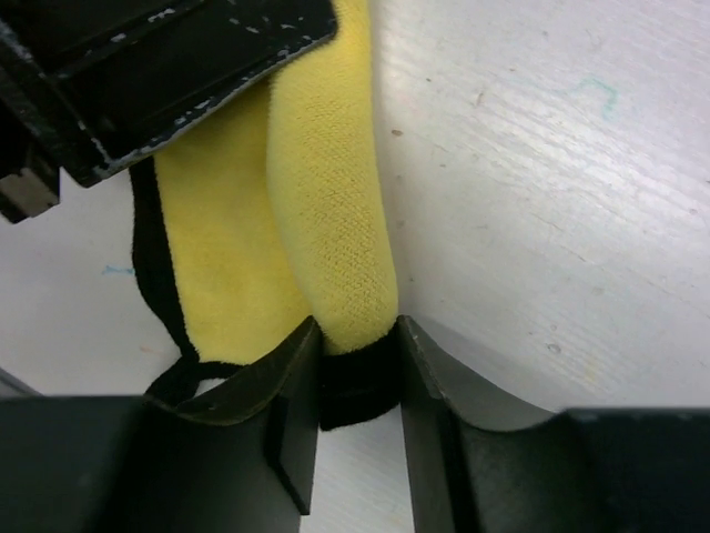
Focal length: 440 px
[request] Does the gap between the lens and point (677, 213) exceed 0.06 metres?
[reply] Yes.
[request] Which sits closer to the camera, point (637, 388) or point (118, 99), in this frame?
[reply] Point (118, 99).
[request] Is point (202, 264) located more distant from the camera compared to point (130, 362)?
[reply] No.
[request] Which one's nearer, point (671, 325) or point (105, 72)?
[reply] Point (105, 72).
[request] Determine the distance from point (677, 213) to point (671, 325).
[reply] About 0.038 metres.
[request] How far apart are point (118, 99) and point (637, 388) in real space, point to point?
[reply] About 0.184 metres.
